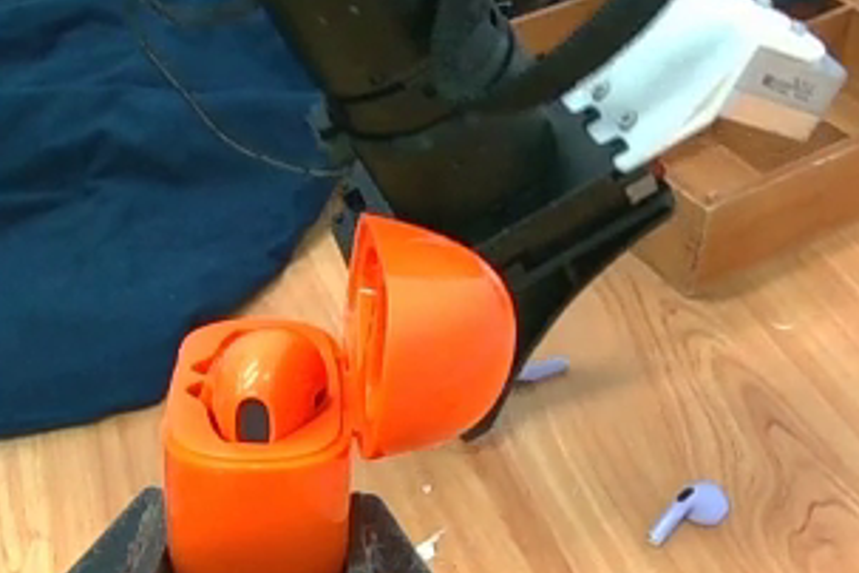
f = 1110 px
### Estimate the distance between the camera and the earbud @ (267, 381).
4.5 inches

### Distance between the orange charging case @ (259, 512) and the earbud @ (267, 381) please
0.5 inches

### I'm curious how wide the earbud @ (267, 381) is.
0.5 inches

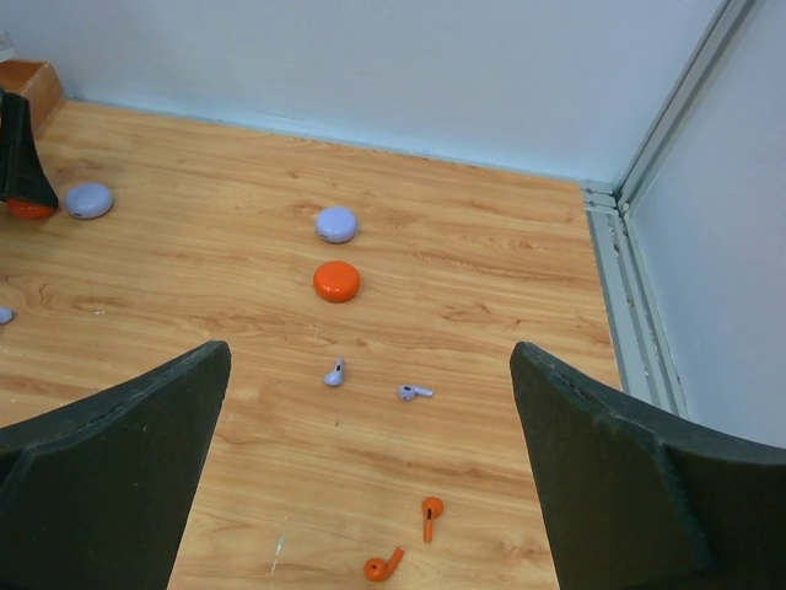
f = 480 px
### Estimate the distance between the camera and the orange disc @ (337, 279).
19.7 inches

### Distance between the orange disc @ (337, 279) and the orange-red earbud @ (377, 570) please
10.6 inches

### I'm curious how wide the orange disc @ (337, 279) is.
1.9 inches

